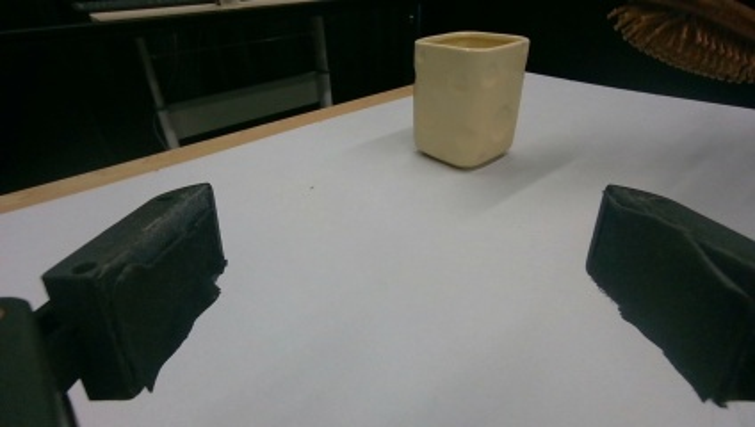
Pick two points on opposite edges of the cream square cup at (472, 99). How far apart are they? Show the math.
Physical size: about 9.8 cm
Endpoints: (413, 97), (518, 101)
Size in the image = sqrt((518 - 413)^2 + (101 - 97)^2) = 105 px
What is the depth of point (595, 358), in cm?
19.6
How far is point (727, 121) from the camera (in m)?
0.451
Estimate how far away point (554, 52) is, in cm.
81.3
